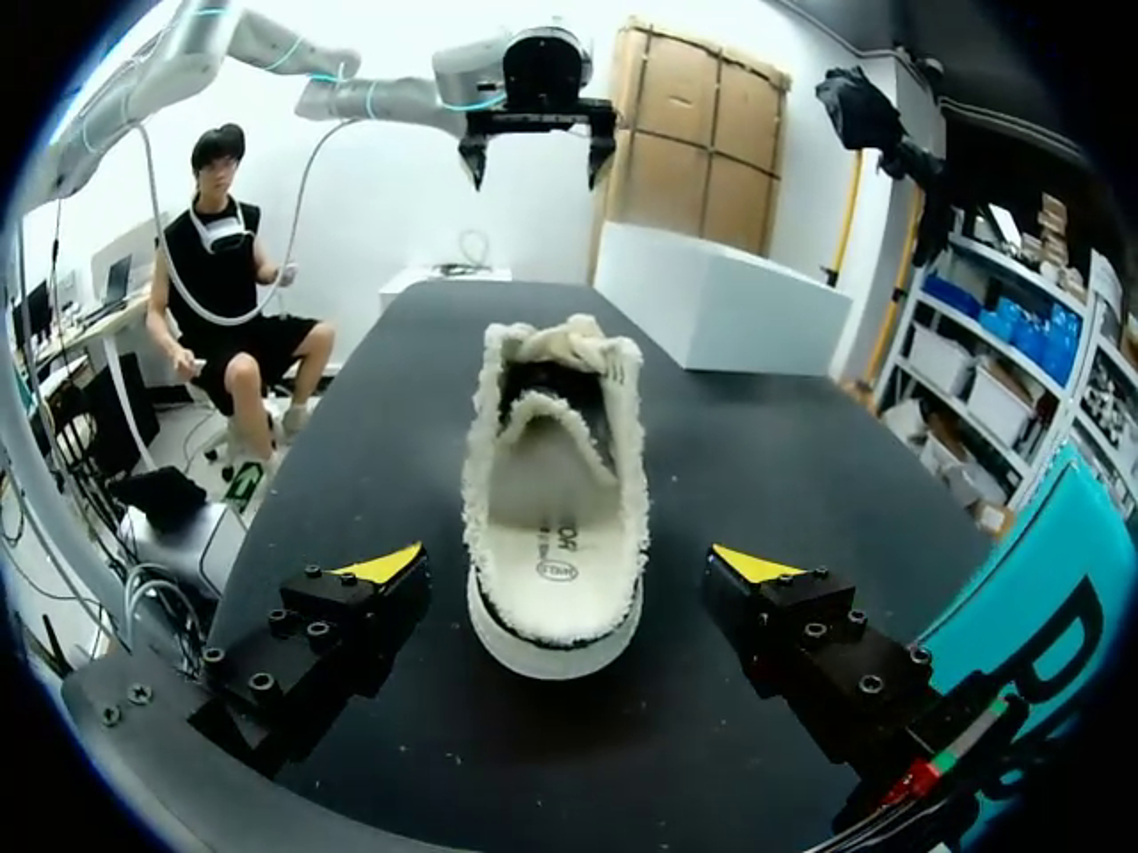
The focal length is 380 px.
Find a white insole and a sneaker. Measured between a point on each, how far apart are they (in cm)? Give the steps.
White insole: pixel (555, 534), depth ≈ 16.9 cm
Sneaker: pixel (555, 487), depth ≈ 18.1 cm
Gap across the image ≈ 2.0 cm
Depth gap = 18.1 - 16.9 = 1.2 cm
Distance = sqrt(gap across the image^2 + depth gap^2) = sqrt(2.0^2 + 1.2^2) = 2.3 cm
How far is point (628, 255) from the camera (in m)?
0.552
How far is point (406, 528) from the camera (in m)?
0.188
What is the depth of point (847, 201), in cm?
96.5
